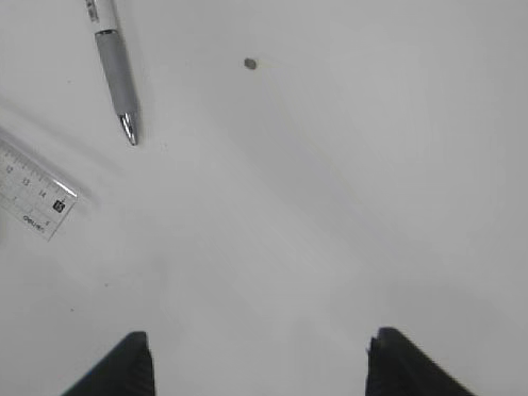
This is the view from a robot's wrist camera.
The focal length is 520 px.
Operator: If the image were displayed upside down on a monitor, which of the grey pen at column 116, row 85 or the ruler at column 23, row 186 would a viewer see further down the screen?
Robot: the grey pen
Operator: When laying out callouts, which side of the grey pen at column 116, row 85, right or left, is nearer the gripper?
Robot: right
Operator: If the photo is trimmed a little at a time from the bottom, which of the grey pen at column 116, row 85 or the ruler at column 23, row 186 gets cut off first?
Robot: the ruler
Operator: If someone said the ruler at column 23, row 186 is to the right of the grey pen at column 116, row 85 in this photo, would they be right?
Robot: no
